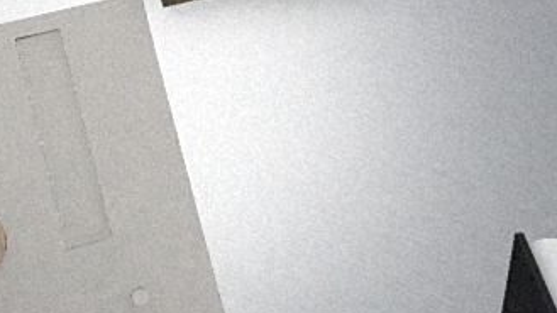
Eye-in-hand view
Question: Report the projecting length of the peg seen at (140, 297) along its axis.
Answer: Around 0.7 centimeters.

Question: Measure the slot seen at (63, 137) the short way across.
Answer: Around 2.0 centimeters.

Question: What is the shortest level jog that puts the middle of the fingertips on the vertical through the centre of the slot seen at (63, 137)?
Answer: Around 3.9 centimeters.

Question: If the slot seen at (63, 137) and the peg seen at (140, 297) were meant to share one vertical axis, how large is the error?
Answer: Around 7.7 centimeters.

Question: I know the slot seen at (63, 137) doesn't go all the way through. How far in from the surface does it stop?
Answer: Around 0.5 centimeters.

